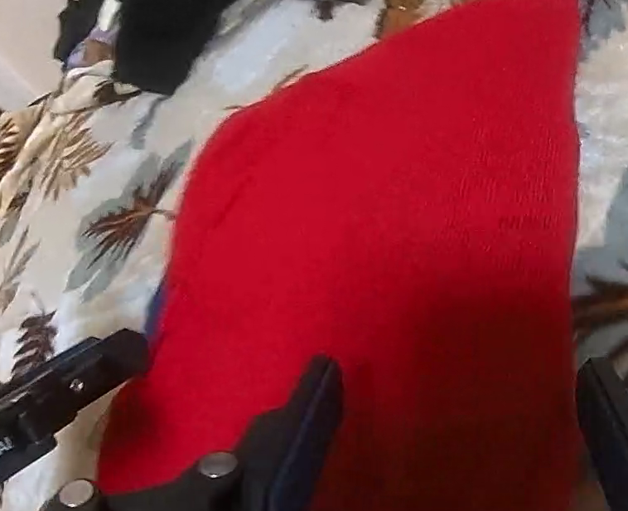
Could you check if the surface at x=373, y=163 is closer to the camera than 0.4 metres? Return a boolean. True
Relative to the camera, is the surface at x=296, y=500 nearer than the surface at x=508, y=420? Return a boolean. True
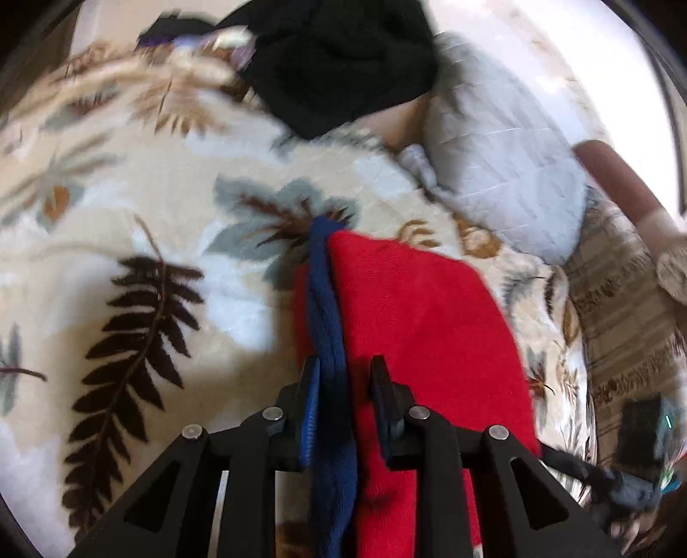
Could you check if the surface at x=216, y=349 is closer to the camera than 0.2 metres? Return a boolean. True
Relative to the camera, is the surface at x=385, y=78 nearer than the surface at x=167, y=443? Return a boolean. False
